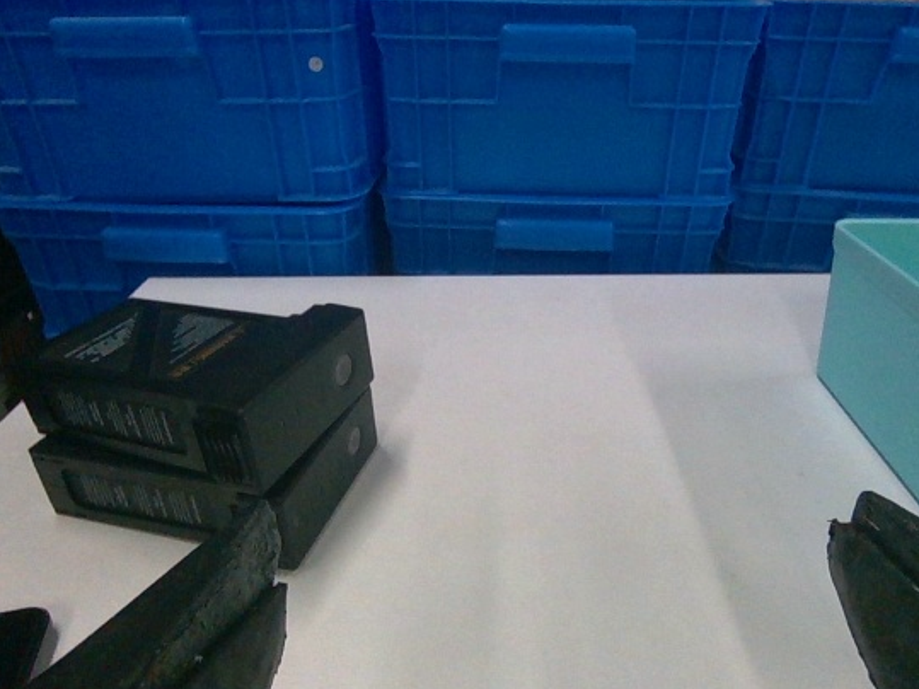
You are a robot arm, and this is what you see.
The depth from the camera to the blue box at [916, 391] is three hundred thirty-six millimetres.
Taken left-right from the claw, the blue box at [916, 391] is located one hundred ninety-four millimetres right.
